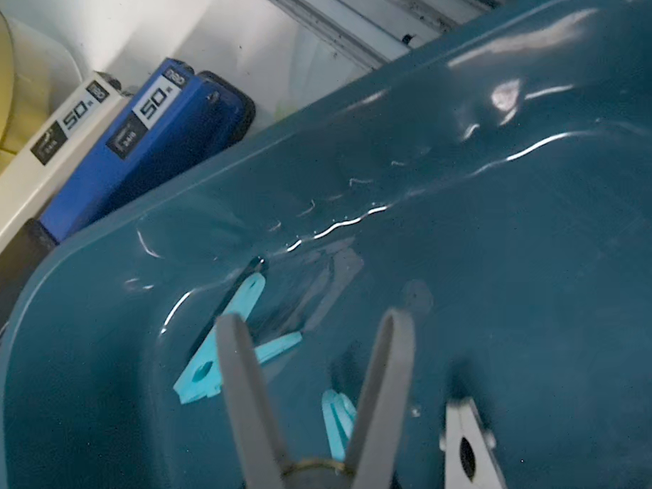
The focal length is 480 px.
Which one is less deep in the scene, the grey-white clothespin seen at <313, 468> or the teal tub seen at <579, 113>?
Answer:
Between the grey-white clothespin seen at <313, 468> and the teal tub seen at <579, 113>, the lens is nearest to the grey-white clothespin.
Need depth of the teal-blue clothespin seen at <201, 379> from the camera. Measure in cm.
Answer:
From the lens, the teal-blue clothespin seen at <201, 379> is about 19.9 centimeters away.
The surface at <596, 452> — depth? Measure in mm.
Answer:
Relative to the camera, the surface at <596, 452> sits at a depth of 156 millimeters.
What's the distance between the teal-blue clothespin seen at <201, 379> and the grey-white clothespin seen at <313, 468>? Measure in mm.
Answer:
The segment joining the teal-blue clothespin seen at <201, 379> and the grey-white clothespin seen at <313, 468> has a length of 120 millimeters.
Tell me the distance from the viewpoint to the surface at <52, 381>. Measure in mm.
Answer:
The depth of the surface at <52, 381> is 178 millimeters.
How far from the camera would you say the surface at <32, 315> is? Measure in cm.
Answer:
In camera coordinates, the surface at <32, 315> has a depth of 16.9 centimeters.
